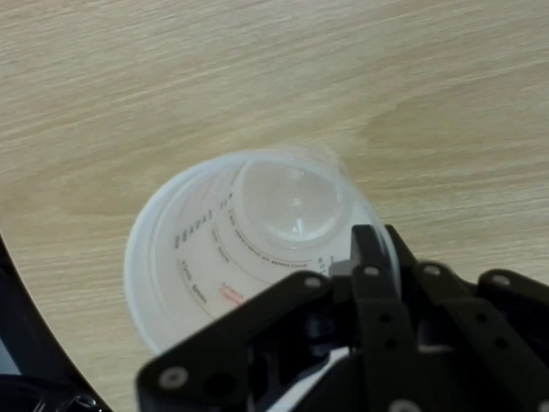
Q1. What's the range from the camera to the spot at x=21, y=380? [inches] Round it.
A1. 31 inches

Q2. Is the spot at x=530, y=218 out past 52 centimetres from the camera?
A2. no

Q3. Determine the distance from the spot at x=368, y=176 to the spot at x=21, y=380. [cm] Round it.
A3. 82 centimetres

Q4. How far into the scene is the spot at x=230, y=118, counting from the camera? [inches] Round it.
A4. 11 inches

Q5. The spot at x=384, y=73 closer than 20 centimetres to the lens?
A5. no

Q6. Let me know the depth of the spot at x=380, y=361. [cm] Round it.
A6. 8 centimetres

